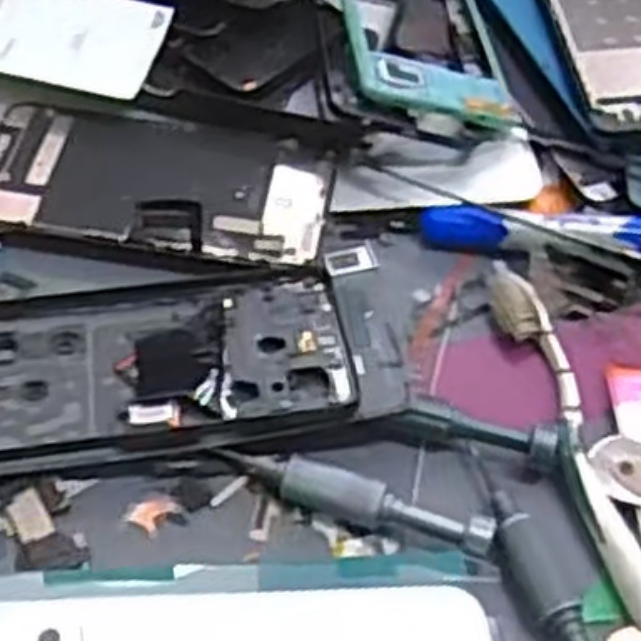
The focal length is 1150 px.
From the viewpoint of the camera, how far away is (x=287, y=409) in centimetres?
40.8

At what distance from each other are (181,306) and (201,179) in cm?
6.3

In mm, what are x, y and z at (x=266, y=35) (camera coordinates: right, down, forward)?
(-25, -130, 518)

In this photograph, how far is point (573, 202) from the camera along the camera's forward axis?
0.499 m

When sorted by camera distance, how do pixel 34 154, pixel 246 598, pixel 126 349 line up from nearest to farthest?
pixel 246 598, pixel 126 349, pixel 34 154

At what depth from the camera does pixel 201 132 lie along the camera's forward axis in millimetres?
500

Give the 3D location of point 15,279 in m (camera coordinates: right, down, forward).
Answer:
(-0.120, -0.016, 0.458)

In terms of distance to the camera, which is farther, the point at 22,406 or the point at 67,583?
the point at 22,406

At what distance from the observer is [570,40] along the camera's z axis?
0.538 meters

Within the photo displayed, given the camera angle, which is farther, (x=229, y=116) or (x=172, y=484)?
(x=229, y=116)

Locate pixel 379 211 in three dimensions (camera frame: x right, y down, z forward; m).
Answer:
(0.025, -0.047, 0.492)

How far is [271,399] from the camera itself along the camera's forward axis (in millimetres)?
410

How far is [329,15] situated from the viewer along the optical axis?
51.8 cm

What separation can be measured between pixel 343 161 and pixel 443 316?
8.4cm

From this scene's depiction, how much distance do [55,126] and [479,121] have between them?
0.605 ft

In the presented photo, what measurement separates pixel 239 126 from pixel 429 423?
16.7 centimetres

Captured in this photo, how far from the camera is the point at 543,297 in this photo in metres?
0.460

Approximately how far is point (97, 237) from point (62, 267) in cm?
1.8

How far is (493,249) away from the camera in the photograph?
47.5 cm

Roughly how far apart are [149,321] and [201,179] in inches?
2.83

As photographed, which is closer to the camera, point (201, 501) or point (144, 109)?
point (201, 501)

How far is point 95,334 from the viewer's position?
0.439 m

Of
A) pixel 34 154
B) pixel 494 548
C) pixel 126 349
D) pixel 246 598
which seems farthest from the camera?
pixel 34 154
